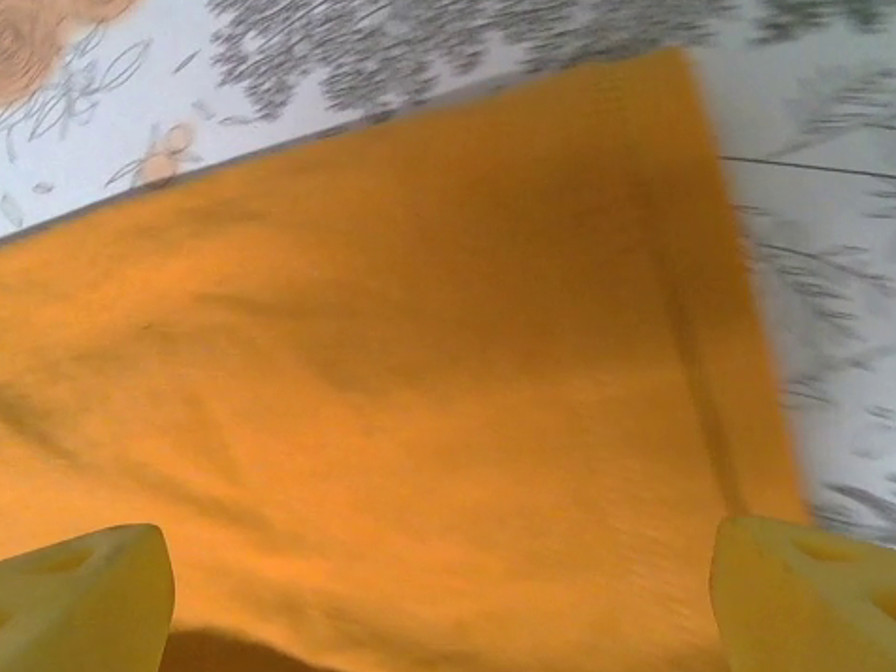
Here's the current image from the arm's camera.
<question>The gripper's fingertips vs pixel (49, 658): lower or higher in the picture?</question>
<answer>higher</answer>
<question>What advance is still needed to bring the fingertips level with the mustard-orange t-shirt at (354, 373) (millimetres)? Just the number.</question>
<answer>80</answer>
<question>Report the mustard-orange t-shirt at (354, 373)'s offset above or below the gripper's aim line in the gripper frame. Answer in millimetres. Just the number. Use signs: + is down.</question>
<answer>23</answer>
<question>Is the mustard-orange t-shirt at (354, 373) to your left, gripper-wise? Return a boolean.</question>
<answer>true</answer>
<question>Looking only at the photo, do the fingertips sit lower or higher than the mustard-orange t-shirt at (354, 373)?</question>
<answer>lower</answer>
